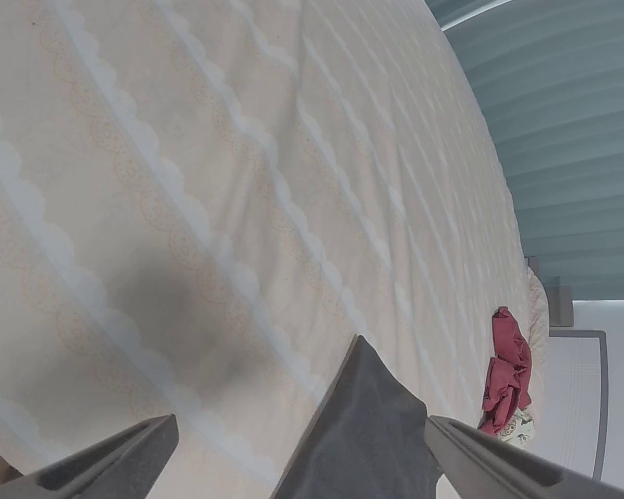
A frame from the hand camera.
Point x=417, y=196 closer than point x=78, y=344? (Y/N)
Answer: N
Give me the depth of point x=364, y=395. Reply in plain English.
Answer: 216 millimeters or so.
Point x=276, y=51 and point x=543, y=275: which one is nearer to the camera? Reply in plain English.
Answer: Point x=276, y=51 is in front.
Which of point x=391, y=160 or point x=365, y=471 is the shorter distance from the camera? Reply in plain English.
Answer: It looks like point x=365, y=471 is nearer.
